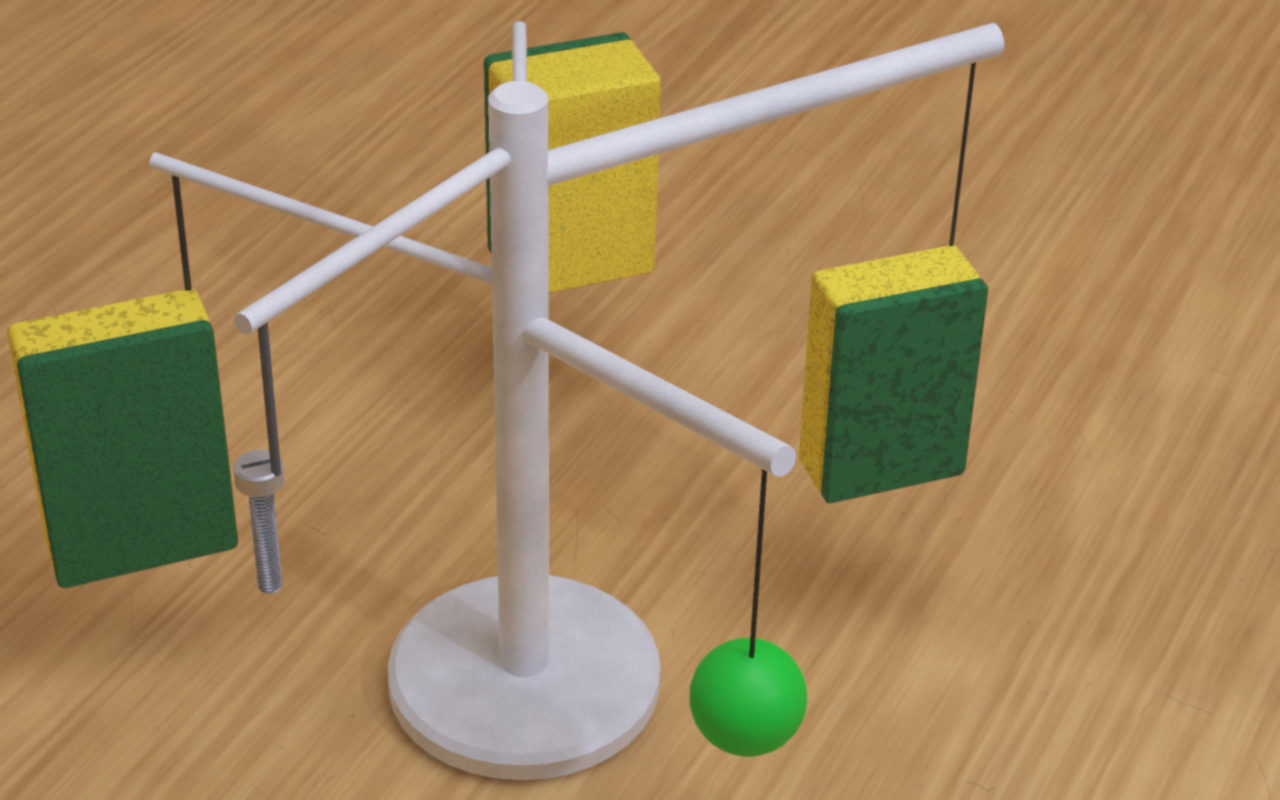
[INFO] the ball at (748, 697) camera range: 78 cm
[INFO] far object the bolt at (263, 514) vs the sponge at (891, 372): the sponge
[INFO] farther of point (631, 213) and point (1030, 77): point (1030, 77)
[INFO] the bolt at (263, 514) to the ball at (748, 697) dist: 17 cm
